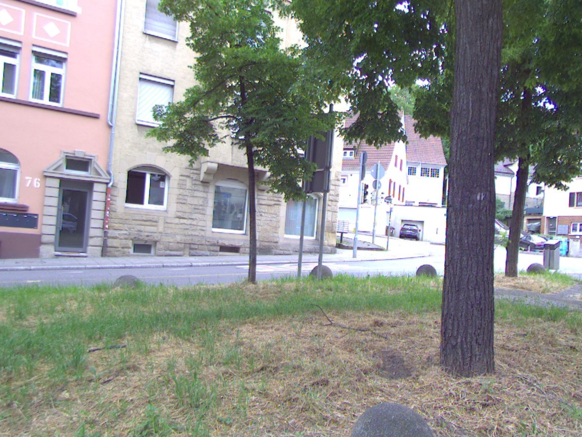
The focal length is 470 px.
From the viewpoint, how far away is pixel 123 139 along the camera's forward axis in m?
17.0

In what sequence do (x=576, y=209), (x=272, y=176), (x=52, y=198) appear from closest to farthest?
(x=272, y=176) → (x=52, y=198) → (x=576, y=209)

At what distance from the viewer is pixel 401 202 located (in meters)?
48.4

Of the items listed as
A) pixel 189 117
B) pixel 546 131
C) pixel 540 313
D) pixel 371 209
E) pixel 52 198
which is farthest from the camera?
pixel 371 209

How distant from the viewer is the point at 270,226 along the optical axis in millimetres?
20084

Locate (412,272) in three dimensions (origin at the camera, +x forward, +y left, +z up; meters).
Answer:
(10.84, -2.79, -1.18)

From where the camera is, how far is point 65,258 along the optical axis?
14569 millimetres

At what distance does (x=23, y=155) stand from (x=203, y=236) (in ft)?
22.0

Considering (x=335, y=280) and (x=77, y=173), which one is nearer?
(x=335, y=280)

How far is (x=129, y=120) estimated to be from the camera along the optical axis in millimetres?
17107

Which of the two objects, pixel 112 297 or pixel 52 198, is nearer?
pixel 112 297

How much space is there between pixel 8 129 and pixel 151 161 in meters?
4.63

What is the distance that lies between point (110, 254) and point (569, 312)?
1409 centimetres

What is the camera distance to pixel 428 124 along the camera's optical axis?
6292 millimetres

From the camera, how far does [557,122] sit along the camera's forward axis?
34.2 ft

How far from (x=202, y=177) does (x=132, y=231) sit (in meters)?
3.33

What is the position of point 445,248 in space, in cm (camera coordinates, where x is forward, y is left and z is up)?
(405, -132, -25)

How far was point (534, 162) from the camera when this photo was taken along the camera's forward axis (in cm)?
1069

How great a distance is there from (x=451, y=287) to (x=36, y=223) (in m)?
15.2

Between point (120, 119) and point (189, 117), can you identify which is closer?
point (189, 117)

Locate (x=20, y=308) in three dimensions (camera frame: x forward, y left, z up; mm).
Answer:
(5501, 3186, -1020)

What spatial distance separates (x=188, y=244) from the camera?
717 inches

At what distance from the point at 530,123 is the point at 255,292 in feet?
26.7
